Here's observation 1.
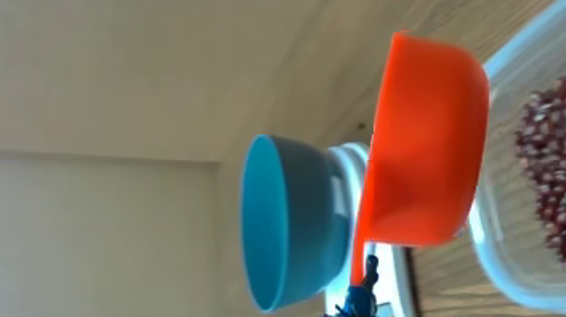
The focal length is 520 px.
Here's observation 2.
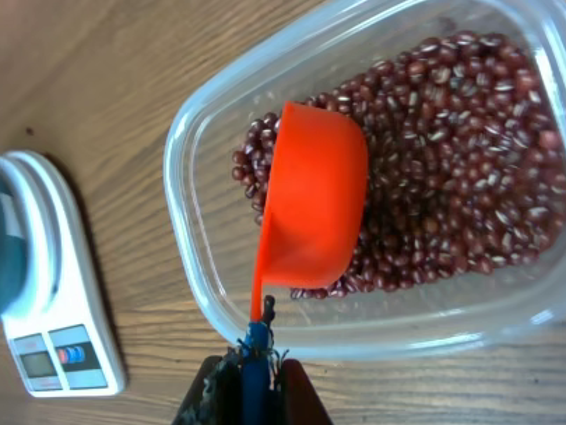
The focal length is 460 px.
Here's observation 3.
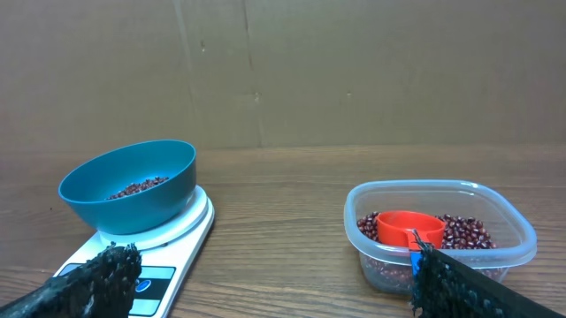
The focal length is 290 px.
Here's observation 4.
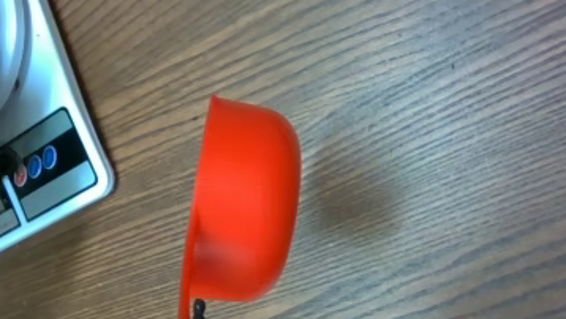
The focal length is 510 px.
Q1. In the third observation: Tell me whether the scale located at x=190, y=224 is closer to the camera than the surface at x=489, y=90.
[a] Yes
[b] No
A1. a

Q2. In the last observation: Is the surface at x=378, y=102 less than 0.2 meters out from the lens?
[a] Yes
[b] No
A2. b

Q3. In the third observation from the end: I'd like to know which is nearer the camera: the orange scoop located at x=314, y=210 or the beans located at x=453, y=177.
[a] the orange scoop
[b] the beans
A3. a

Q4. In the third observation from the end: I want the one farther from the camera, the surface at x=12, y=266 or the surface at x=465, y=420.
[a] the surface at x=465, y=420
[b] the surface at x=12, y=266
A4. b

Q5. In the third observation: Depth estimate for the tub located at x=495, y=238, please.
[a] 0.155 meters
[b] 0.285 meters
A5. b

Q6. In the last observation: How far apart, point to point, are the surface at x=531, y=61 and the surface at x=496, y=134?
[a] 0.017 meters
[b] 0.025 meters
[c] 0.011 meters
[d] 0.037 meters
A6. d

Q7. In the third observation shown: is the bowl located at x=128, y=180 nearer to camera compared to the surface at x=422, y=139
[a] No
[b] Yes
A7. b

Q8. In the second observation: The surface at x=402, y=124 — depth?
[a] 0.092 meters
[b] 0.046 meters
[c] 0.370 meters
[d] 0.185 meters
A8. d

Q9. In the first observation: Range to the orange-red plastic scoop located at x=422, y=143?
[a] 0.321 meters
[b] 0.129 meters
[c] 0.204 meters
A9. b

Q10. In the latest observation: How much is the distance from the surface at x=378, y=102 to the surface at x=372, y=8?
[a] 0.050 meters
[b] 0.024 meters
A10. a

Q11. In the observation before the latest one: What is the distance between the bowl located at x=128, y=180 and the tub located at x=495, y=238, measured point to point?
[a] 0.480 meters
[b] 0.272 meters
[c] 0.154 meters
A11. a

